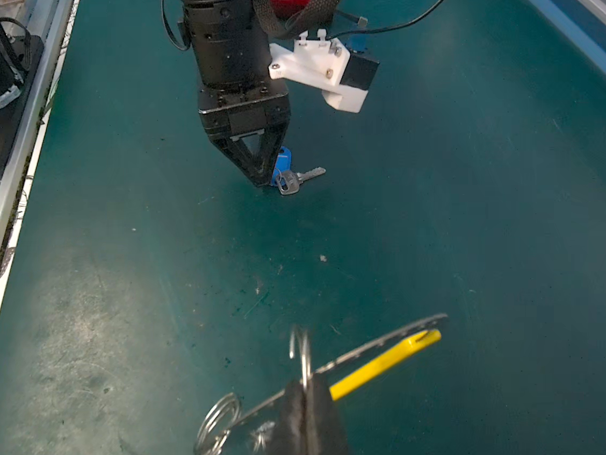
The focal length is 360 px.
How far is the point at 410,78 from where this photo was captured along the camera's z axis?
468mm

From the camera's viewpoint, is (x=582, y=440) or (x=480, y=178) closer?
(x=582, y=440)

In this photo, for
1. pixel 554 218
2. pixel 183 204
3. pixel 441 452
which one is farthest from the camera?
pixel 554 218

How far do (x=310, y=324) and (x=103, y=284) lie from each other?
175 millimetres

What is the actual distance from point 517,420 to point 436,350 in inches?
2.64

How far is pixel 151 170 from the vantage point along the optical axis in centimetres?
36.5

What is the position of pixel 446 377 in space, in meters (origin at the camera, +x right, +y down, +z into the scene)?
(0.109, 0.105, 0.288)

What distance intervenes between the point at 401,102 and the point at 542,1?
37.0 centimetres

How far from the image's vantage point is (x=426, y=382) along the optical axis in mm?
285

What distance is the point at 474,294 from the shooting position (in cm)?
32.3

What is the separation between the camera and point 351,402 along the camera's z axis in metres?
0.275

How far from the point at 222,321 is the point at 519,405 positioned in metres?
0.232

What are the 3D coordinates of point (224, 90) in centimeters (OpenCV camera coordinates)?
(-5.7, -9.3, 25.5)

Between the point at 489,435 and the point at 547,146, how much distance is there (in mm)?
312

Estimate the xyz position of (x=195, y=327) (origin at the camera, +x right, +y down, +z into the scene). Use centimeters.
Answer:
(-8.5, 7.2, 29.2)

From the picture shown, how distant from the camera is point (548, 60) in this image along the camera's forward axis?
51.1 cm

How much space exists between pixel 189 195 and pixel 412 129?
0.261m

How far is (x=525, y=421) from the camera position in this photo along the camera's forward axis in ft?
0.909

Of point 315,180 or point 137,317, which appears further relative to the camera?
point 315,180

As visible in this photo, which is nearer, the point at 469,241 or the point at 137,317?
the point at 137,317

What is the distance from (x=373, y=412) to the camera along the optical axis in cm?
27.3

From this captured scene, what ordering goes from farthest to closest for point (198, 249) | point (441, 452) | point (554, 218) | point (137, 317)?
point (554, 218), point (198, 249), point (137, 317), point (441, 452)

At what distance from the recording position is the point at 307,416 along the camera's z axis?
8.6 cm
